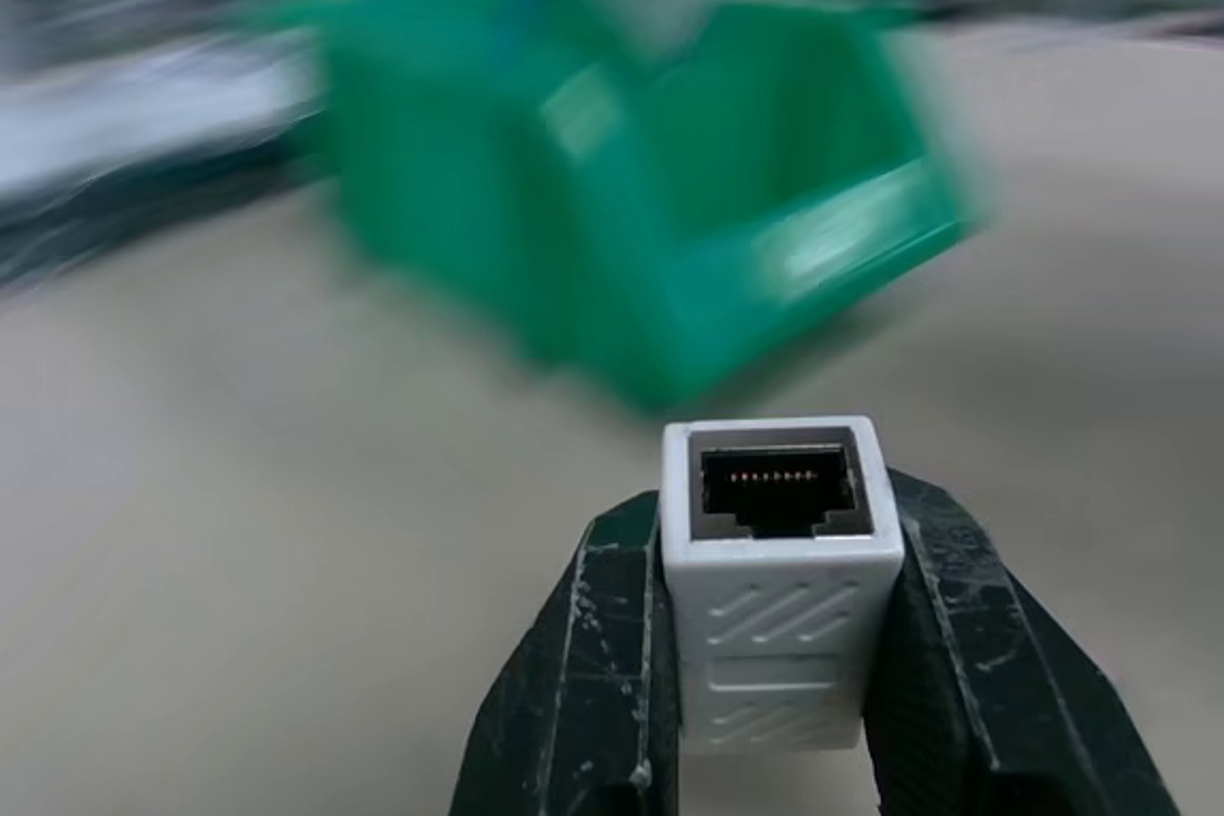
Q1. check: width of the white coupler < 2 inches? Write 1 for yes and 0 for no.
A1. 1

